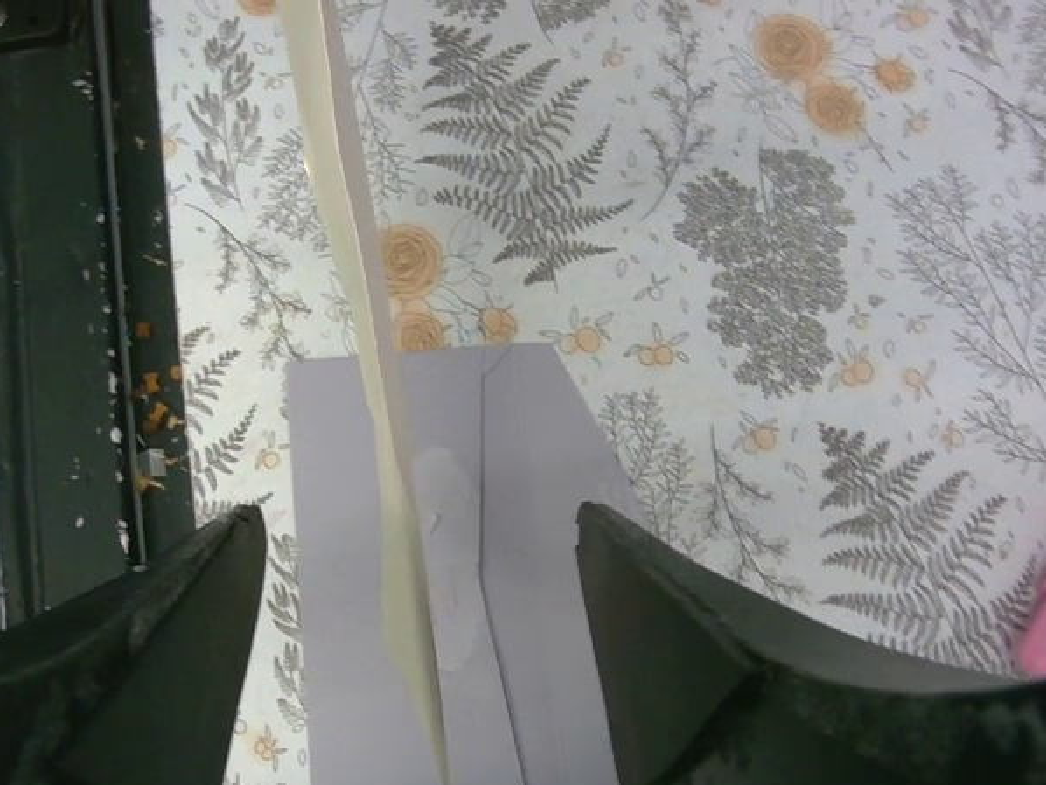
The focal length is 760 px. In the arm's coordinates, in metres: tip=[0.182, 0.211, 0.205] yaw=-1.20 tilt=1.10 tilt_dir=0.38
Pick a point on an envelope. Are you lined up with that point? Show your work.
Envelope: pixel (511, 453)
Spot straight below the gripper: (430, 566)
Gap right in the picture ~ 0.038 m
Gap up in the picture ~ 0.053 m
Picture right, in the arm's axes = (cos(yaw), sin(yaw)) = (cos(-1.20), sin(-1.20)) = (0.362, -0.932)
Picture up, in the arm's axes = (-sin(yaw), cos(yaw)) = (0.932, 0.362)
Move = gap right * picture right + gap up * picture up = 0.038 * (0.362, -0.932) + 0.053 * (0.932, 0.362) = (0.063, -0.016) m
Goal = tip + move = (0.182, 0.211) + (0.063, -0.016) = (0.245, 0.195) m
Length of the move = sqrt(0.063**2 + (-0.016)**2) = 0.065 m
Lined up (within 0.02 m)? 0.065 >= 0.02, so no
